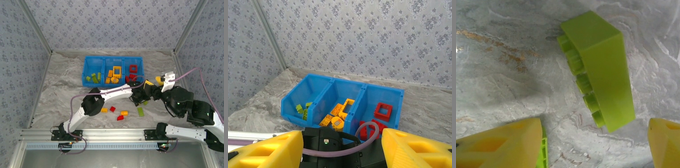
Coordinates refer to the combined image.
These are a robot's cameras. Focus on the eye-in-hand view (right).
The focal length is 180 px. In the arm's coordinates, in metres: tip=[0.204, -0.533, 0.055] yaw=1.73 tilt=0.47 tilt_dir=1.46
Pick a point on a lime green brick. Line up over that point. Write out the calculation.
Lime green brick: pixel (599, 75)
Where the gripper would land: (573, 90)
Offset right in the picture ≈ 0.003 m
Offset up in the picture ≈ 0.033 m
Picture right, in the arm's axes = (cos(yaw), sin(yaw)) = (cos(1.73), sin(1.73)) = (-0.159, 0.987)
Picture up, in the arm's axes = (-sin(yaw), cos(yaw)) = (-0.987, -0.159)
Move = offset right * picture right + offset up * picture up = 0.003 * (-0.159, 0.987) + 0.033 * (-0.987, -0.159) = (-0.033, -0.002) m
Target = tip + move = (0.204, -0.533) + (-0.033, -0.002) = (0.171, -0.535) m
Length of the move = sqrt((-0.033)^2 + (-0.002)^2) = 0.033 m
Lined up before the move (within 0.02 m)? 0.033 >= 0.02, so no
